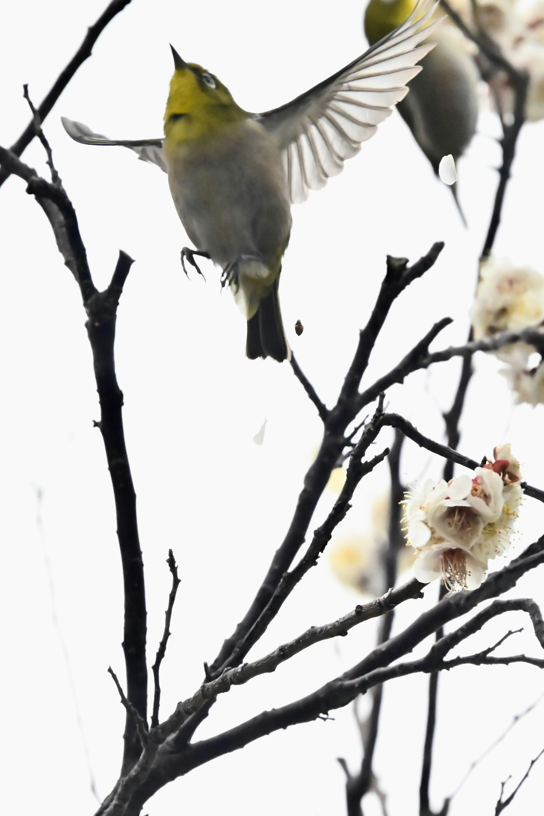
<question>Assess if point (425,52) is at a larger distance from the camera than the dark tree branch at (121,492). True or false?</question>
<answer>True</answer>
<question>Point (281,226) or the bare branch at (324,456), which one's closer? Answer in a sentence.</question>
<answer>That's the bare branch at (324,456).</answer>
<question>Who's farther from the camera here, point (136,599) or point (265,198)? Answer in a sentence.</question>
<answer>It would be point (265,198).</answer>
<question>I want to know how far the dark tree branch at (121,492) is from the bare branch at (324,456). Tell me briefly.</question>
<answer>About 6.6 centimeters.</answer>
